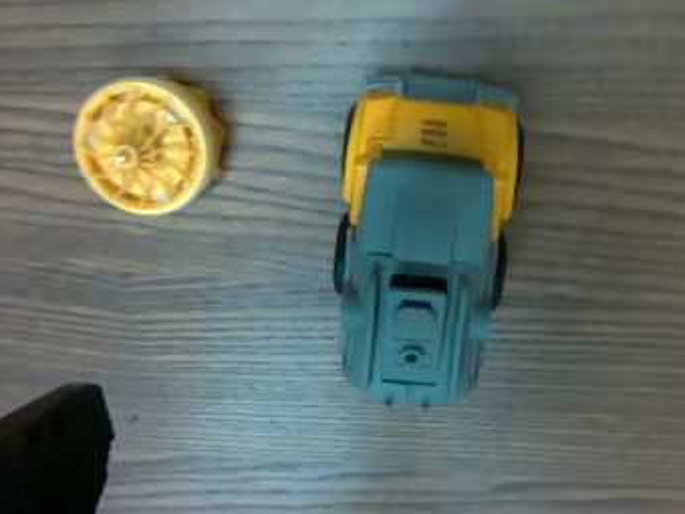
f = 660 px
does the yellow ribbed toy fall within 0.3 meters of gripper tips
True or false?
true
